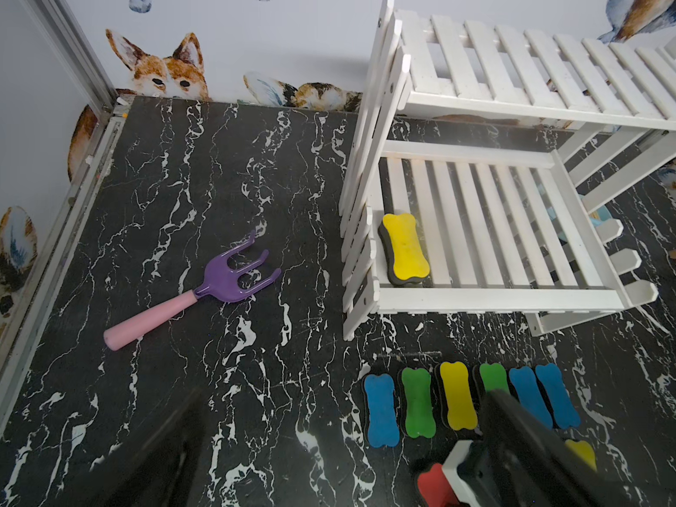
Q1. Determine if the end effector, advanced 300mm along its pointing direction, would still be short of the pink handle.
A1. no

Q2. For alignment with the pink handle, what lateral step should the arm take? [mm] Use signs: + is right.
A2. -254

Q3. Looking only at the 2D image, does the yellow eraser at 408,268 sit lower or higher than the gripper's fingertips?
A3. higher

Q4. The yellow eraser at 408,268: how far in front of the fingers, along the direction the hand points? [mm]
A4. 179

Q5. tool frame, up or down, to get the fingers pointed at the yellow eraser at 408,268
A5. down

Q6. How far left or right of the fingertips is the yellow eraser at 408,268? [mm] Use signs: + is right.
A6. 61

